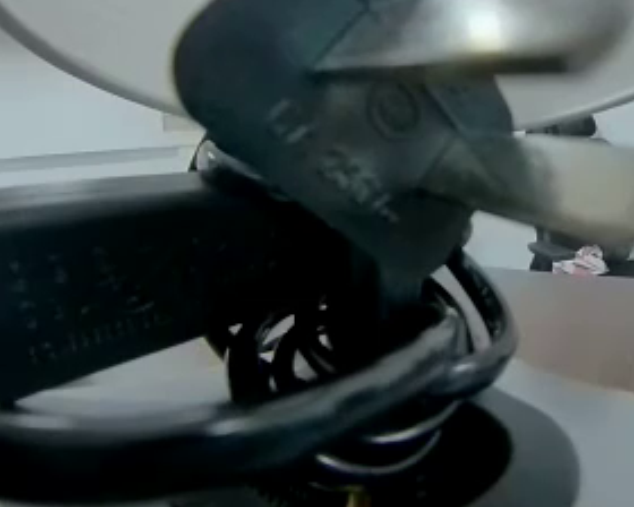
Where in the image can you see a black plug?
(347, 118)

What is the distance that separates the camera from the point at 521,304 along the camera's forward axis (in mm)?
410

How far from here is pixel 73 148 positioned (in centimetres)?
370.2

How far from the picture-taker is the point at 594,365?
0.25 m

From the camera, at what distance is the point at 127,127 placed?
399.3 cm

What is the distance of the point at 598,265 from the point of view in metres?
1.10

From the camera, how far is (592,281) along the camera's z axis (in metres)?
0.41

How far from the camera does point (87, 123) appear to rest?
369.5 centimetres
